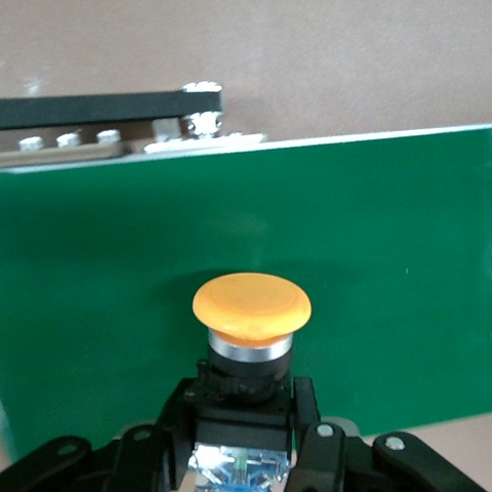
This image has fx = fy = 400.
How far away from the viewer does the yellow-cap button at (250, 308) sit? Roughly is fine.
13 cm
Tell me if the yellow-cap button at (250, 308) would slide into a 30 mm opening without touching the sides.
no
